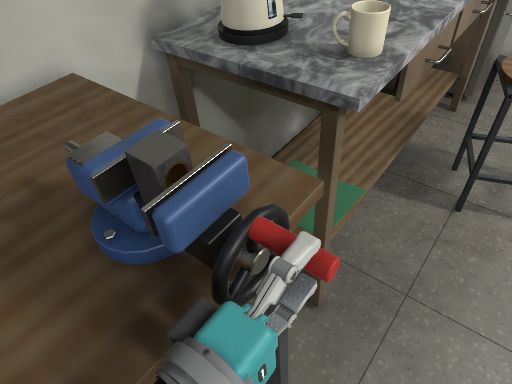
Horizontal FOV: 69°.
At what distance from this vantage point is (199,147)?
0.61m

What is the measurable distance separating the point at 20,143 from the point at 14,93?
210mm

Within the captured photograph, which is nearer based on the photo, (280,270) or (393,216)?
(280,270)

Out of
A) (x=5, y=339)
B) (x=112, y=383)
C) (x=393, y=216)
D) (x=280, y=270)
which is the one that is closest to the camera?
(x=280, y=270)

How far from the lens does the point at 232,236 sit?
1.044 ft

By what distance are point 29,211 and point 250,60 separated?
54.4 centimetres

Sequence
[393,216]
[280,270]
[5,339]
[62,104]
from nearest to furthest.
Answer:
[280,270] < [5,339] < [62,104] < [393,216]

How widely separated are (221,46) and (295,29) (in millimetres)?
201

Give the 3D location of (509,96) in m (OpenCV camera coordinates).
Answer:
(0.839, -0.316, 1.224)

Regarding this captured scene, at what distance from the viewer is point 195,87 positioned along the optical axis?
120.4 cm

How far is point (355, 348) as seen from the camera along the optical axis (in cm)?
120.7

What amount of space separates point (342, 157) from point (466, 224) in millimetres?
585

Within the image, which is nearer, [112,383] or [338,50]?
[112,383]

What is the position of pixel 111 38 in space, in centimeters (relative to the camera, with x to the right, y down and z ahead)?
(-35.6, -37.8, 91.1)

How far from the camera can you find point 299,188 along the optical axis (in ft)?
1.72

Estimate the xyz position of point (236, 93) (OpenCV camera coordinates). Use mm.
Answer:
(-73, -369, 1385)

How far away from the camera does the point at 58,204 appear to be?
532 millimetres

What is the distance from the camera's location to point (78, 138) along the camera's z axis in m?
0.65

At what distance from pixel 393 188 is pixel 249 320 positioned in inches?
64.15

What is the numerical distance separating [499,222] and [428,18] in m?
1.01

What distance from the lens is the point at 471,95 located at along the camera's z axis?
7.084 feet

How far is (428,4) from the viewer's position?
3.336 feet

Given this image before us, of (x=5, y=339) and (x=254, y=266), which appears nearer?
(x=254, y=266)
